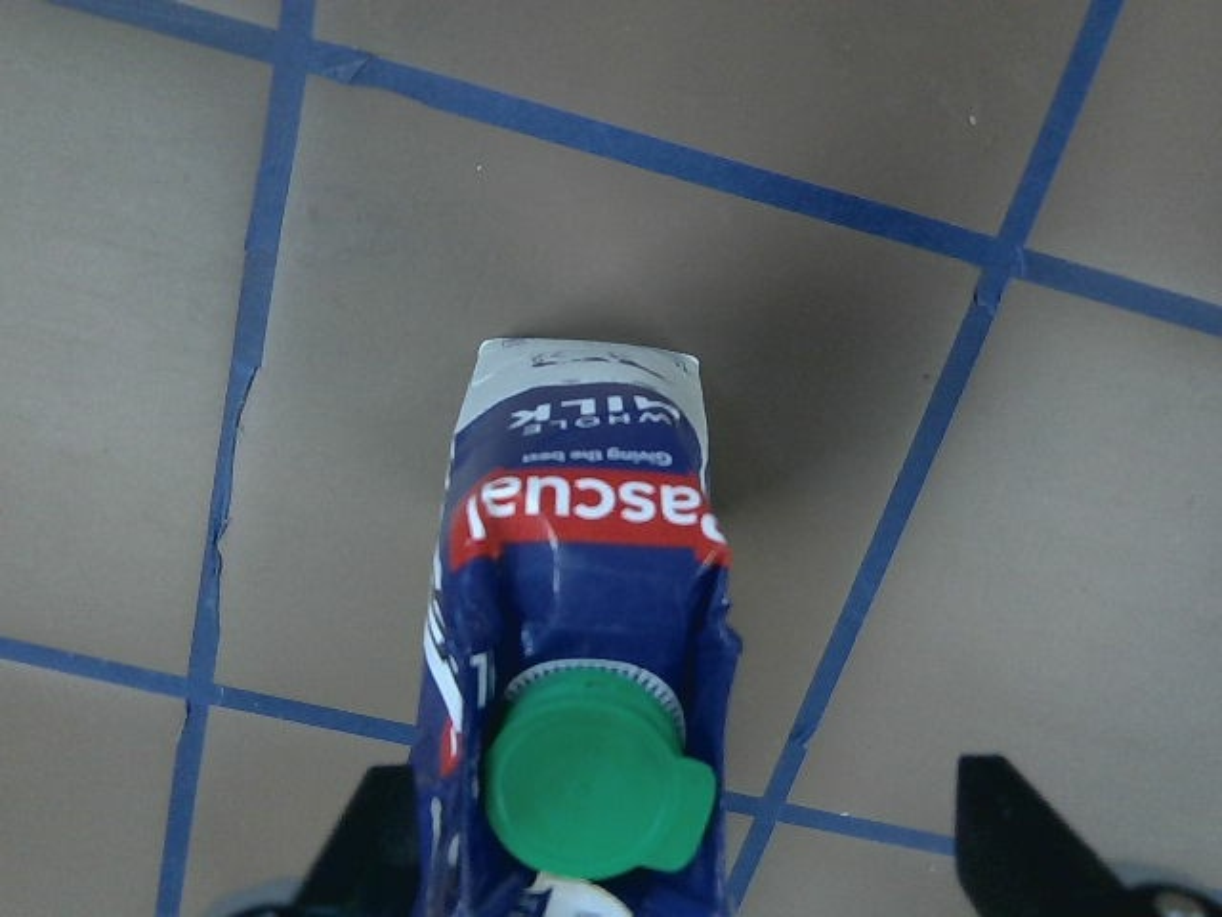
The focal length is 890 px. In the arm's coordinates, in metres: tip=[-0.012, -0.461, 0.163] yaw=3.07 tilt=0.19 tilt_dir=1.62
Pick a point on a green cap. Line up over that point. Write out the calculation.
Green cap: at (585, 788)
Spot straight below the gripper: (680, 778)
Gap right in the picture ≈ -0.017 m
Gap up in the picture ≈ 0.016 m
Picture right, in the arm's axes = (cos(yaw), sin(yaw)) = (cos(3.07), sin(3.07)) = (-0.997, 0.072)
Picture up, in the arm's axes = (-sin(yaw), cos(yaw)) = (-0.072, -0.997)
Move = gap right × picture right + gap up × picture up = -0.017 × (-0.997, 0.072) + 0.016 × (-0.072, -0.997) = (0.016, -0.017) m
New position = tip + move = (-0.012, -0.461) + (0.016, -0.017) = (0.004, -0.478) m
Length of the move = √(0.016² + (-0.017)²) = 0.023 m
Already lined up (within 0.02 m)? 0.023 ≥ 0.02, so no
